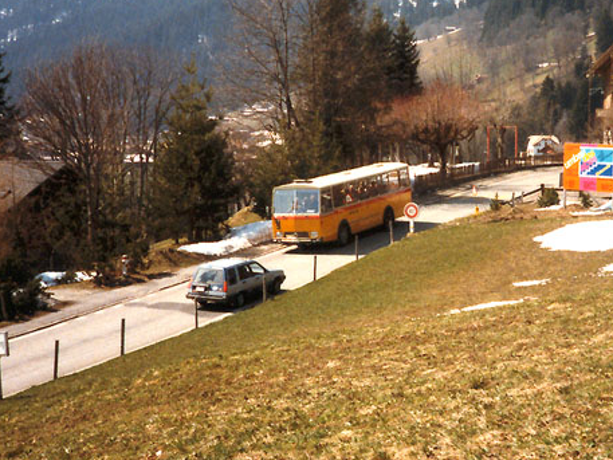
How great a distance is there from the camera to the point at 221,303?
2966 cm

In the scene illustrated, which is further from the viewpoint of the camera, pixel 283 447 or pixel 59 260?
pixel 59 260

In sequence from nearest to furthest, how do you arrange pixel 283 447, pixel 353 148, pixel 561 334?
pixel 283 447, pixel 561 334, pixel 353 148

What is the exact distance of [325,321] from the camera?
2297cm

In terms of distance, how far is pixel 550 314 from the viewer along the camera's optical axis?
55.9 ft

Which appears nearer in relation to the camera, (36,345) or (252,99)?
(36,345)

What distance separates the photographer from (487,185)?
2608 inches

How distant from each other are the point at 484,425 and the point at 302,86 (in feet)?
168

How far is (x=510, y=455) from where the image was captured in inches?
379

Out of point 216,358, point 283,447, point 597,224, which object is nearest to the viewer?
point 283,447

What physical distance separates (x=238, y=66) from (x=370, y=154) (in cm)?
2301

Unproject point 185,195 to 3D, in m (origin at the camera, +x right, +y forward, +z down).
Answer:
(-6.18, 45.51, -1.80)

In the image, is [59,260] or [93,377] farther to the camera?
[59,260]

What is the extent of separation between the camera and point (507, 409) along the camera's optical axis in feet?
36.2

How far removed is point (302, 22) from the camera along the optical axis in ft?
193

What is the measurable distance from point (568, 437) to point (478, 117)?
6928 cm

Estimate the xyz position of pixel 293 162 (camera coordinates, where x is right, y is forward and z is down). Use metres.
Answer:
(-0.76, 50.09, -3.83)

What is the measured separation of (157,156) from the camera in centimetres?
5702

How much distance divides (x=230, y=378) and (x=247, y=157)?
62125 millimetres

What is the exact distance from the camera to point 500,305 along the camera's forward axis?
19905 mm

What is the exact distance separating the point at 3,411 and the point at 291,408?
7.87 metres

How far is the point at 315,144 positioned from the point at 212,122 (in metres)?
6.63

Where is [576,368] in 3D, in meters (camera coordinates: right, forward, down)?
(3.80, 12.16, 1.95)
